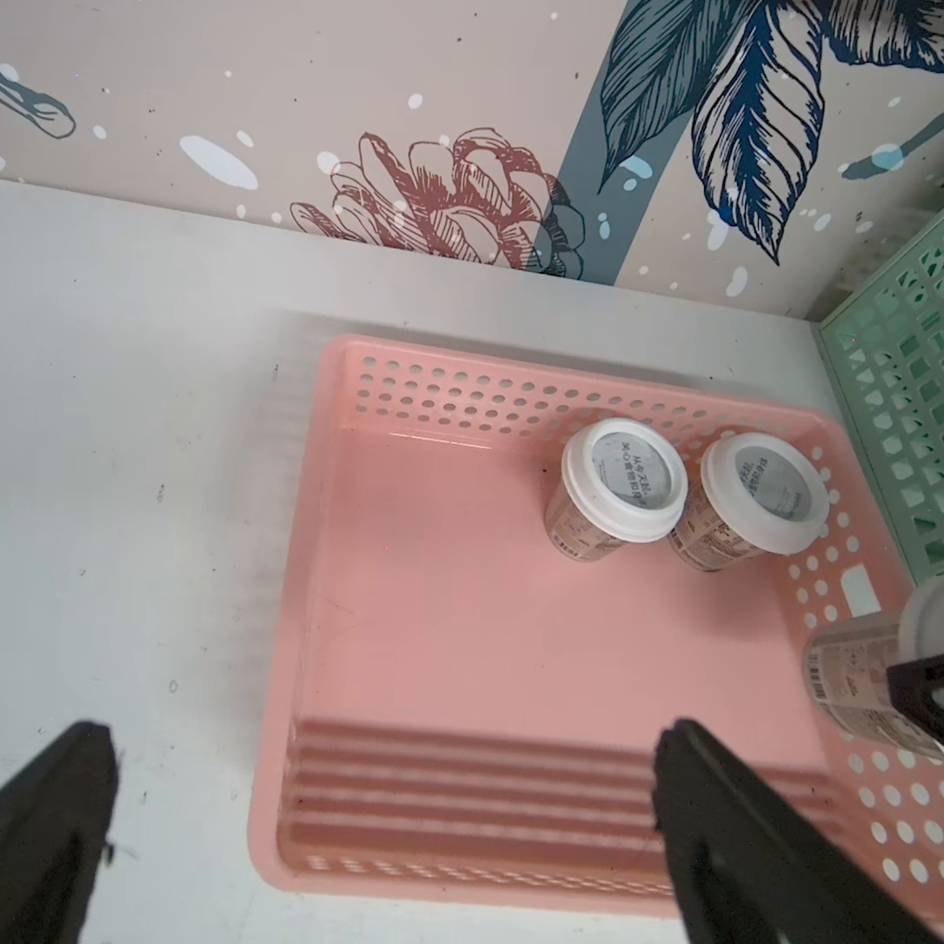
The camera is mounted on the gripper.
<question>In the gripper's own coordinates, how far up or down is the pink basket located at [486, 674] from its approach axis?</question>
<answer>Down: 0.197 m.</answer>
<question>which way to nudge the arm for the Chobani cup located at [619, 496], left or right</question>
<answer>Right.</answer>
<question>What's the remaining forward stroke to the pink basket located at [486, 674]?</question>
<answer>0.179 m.</answer>
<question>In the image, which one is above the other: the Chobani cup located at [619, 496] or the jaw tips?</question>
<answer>The Chobani cup located at [619, 496].</answer>
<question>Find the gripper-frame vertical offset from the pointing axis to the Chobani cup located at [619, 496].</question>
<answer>Down: 0.108 m.</answer>
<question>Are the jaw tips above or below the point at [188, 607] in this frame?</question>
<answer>Below.</answer>
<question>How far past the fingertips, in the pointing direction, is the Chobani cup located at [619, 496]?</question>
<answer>0.220 m.</answer>
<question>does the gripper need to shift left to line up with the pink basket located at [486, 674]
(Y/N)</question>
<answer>N.</answer>
